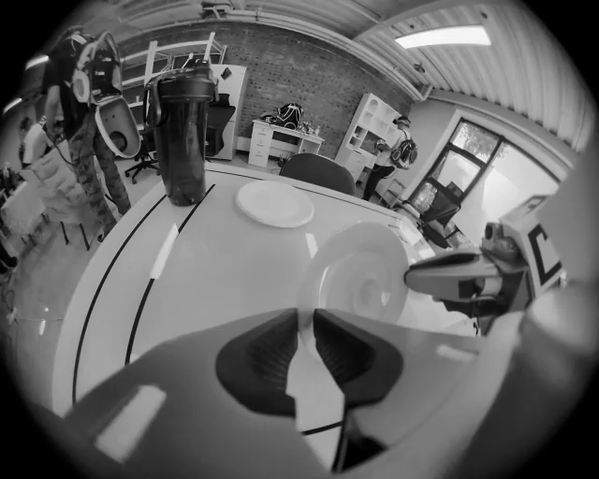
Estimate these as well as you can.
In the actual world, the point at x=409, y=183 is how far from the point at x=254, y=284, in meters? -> That's roughly 3.283 m.
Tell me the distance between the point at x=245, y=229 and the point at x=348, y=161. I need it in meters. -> roughly 2.711 m
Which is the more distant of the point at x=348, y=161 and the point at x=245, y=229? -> It's the point at x=348, y=161.
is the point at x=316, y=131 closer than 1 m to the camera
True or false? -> false
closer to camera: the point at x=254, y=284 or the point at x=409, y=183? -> The nearer one is the point at x=254, y=284.
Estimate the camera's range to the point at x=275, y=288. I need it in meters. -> Roughly 0.161 m from the viewpoint.
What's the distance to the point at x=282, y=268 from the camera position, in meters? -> I'd say 0.182 m.
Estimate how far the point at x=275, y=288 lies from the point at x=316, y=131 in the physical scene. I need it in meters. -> Just about 2.799 m.
